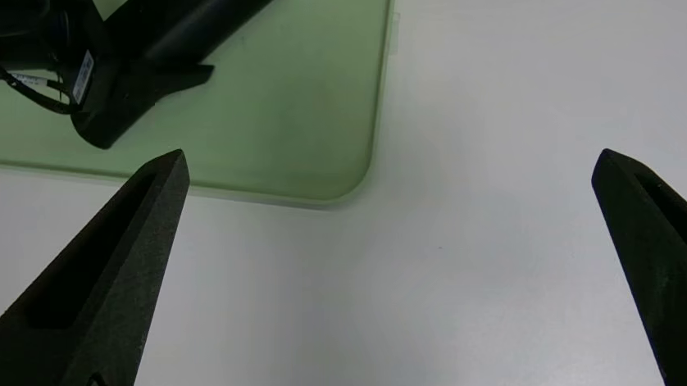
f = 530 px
Camera distance of the spot at pixel (539, 47) in cm? No need to be exact. Just the number.
35
Report the depth value at the spot at pixel (393, 234). [cm] No need to be exact. Just the number.
35
Please report the distance between the lens and the spot at pixel (607, 326). [cm] No need to be exact. Just the number.
32
How far does the spot at pixel (593, 162) lie from the point of view of this shot in cm? No need to be exact. Just the number.
34
